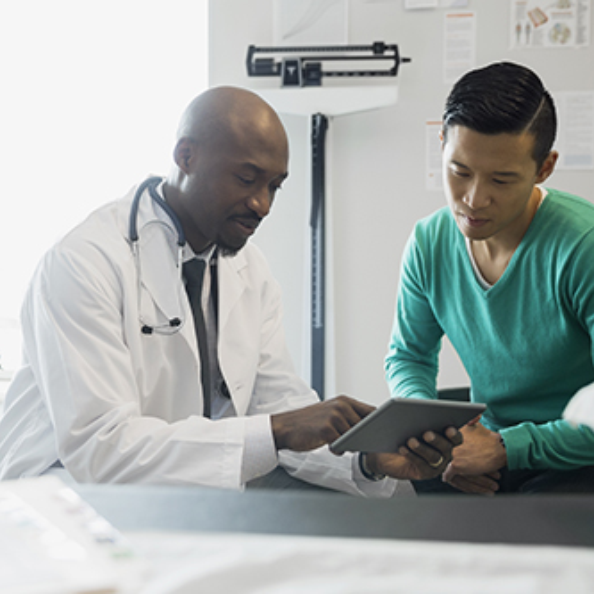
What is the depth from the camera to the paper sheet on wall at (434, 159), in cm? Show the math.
Edge pixels: (433, 120), (433, 190)
Real span parallel to the image plane ≈ 27.1 cm
Span in pixels = 190 - 120 = 70 px
Focal length ≈ 710 px
Distance = focal length · real span / span in pixels = 710 · 27.1 / 70 = 274.9 cm
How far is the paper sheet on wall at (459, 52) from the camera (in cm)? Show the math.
Edge pixels: (451, 12), (451, 84)
Real span parallel to the image plane ≈ 27.1 cm
Span in pixels = 84 - 12 = 72 px
Distance = focal length · real span / span in pixels = 710 · 27.1 / 72 = 267.2 cm
